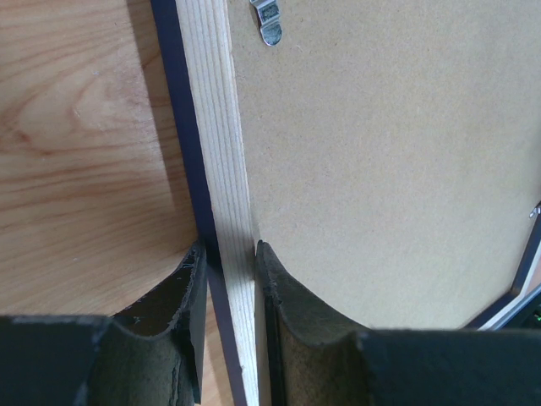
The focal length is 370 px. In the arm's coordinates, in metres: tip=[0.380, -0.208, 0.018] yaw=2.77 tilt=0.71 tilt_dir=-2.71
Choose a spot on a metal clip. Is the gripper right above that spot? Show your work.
Metal clip: at (272, 30)
Spot straight below the gripper: (232, 249)
Offset right in the image ≈ 0.017 m
Offset up in the image ≈ 0.082 m
Image right, in the arm's axes = (cos(yaw), sin(yaw)) = (cos(2.77), sin(2.77)) = (-0.932, 0.363)
Image up, in the arm's axes = (-sin(yaw), cos(yaw)) = (-0.363, -0.932)
Move = offset right × image right + offset up × image up = 0.017 × (-0.932, 0.363) + 0.082 × (-0.363, -0.932) = (-0.046, -0.070) m
Target = tip + move = (0.380, -0.208) + (-0.046, -0.070) = (0.334, -0.278) m
Distance to move = √((-0.046)² + (-0.070)²) = 0.084 m
Lined up (within 0.02 m)? 0.084 ≥ 0.02, so no
